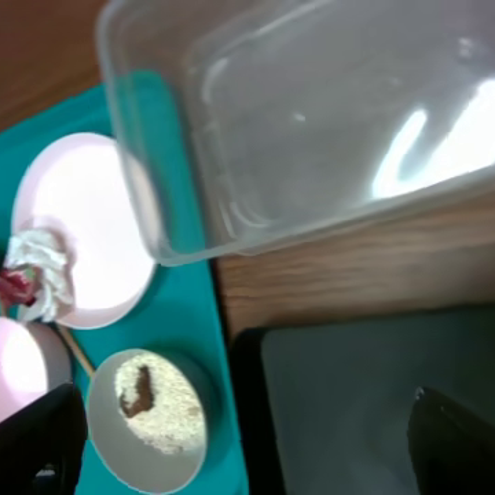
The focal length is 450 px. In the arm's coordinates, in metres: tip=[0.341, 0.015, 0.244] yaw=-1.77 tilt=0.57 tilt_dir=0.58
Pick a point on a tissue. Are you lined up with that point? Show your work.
Tissue: pixel (39, 261)
Spot straight below the gripper: (388, 283)
Gap right in the image ≈ -0.320 m
Gap up in the image ≈ 0.005 m
Image right, in the arm's axes = (cos(yaw), sin(yaw)) = (cos(-1.77), sin(-1.77)) = (-0.198, -0.980)
Image up, in the arm's axes = (-sin(yaw), cos(yaw)) = (0.980, -0.198)
Move = gap right × image right + gap up × image up = -0.320 × (-0.198, -0.980) + 0.005 × (0.980, -0.198) = (0.068, 0.313) m
Target = tip + move = (0.341, 0.015) + (0.068, 0.313) = (0.409, 0.328) m
Distance to move = √(0.068² + 0.313²) = 0.320 m
Lined up (within 0.02 m)? 0.320 ≥ 0.02, so no
